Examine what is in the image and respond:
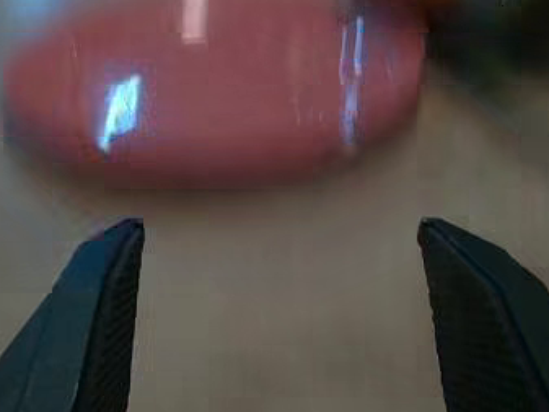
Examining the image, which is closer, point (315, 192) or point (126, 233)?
point (126, 233)

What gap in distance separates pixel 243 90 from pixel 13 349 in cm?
25.4

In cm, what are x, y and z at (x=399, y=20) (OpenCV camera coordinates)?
(6.9, -10.2, 36.3)

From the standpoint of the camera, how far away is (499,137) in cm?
28.9

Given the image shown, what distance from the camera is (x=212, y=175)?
25.6cm

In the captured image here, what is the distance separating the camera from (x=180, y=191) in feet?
0.85

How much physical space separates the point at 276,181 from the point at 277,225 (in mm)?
25

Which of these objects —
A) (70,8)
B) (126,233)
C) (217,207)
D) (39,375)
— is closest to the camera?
(39,375)

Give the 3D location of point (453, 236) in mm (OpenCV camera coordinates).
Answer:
(26, 4, 99)

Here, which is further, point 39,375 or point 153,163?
point 153,163

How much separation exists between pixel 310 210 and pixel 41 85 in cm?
15.2

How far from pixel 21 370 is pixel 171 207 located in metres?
0.18

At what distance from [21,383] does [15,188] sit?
0.679ft

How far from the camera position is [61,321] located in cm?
7.8

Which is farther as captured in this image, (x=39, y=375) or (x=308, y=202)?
(x=308, y=202)

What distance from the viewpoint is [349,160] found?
27.4cm

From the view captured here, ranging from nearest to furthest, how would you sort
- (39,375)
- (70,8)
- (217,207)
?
1. (39,375)
2. (217,207)
3. (70,8)

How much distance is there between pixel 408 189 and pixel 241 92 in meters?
0.10

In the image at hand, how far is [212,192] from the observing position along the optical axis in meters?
0.26

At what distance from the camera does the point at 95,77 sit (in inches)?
12.72

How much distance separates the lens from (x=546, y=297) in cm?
8.6

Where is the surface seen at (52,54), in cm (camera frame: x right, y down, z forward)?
(-11.7, -8.0, 33.3)

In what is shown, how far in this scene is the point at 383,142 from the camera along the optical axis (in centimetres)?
28.4
